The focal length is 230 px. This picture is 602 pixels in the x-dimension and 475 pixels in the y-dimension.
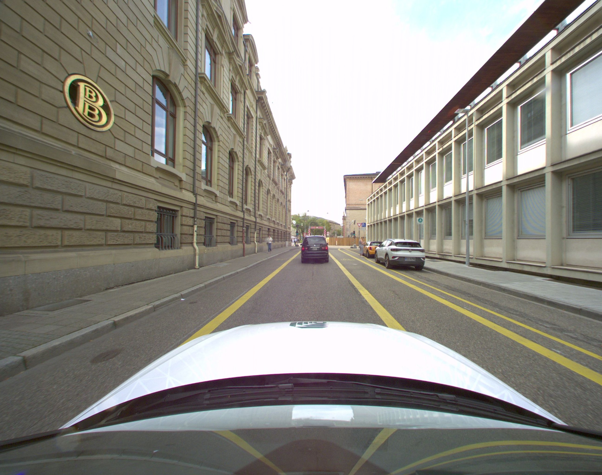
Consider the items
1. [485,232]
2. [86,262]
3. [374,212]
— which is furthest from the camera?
[374,212]

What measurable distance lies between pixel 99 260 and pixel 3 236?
1846 mm

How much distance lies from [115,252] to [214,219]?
271 inches

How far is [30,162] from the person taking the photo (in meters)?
4.44

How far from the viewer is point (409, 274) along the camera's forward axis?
400 inches

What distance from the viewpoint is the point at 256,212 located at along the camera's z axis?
2219cm

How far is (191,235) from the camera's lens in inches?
405

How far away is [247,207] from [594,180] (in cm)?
1882

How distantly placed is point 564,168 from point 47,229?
1504 cm

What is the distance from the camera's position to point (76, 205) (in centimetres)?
528

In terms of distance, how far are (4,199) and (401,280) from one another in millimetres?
10519

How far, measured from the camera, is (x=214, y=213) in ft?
41.7

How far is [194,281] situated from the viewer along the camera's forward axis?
309 inches

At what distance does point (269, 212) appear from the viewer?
28840 mm

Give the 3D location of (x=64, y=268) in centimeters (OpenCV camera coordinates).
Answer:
(-534, 70, 500)

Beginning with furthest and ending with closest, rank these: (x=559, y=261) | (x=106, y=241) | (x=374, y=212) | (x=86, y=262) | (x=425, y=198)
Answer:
(x=374, y=212), (x=425, y=198), (x=559, y=261), (x=106, y=241), (x=86, y=262)

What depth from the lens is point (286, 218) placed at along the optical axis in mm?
42756

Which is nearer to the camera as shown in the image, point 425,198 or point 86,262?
point 86,262

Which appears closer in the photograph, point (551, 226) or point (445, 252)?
point (551, 226)

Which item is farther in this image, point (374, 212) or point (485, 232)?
point (374, 212)

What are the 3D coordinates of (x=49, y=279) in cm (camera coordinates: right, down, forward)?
(-534, 89, 470)

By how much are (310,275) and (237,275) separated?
332 cm

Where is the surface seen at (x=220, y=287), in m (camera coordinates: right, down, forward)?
(-2.86, 1.69, 7.58)
